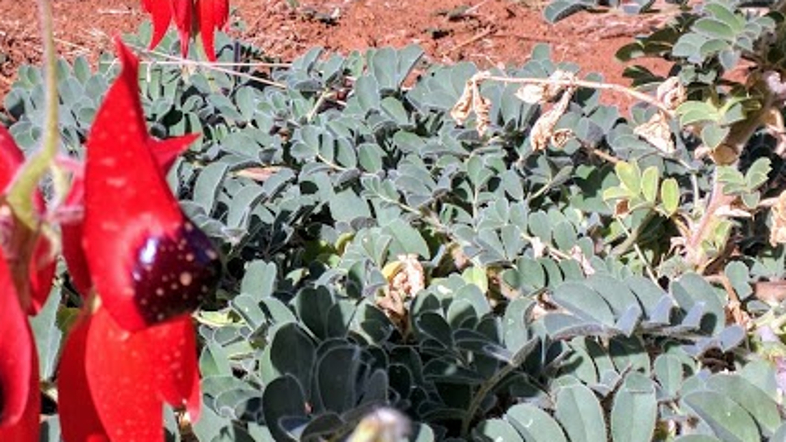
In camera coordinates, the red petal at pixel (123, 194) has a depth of 0.28 metres.
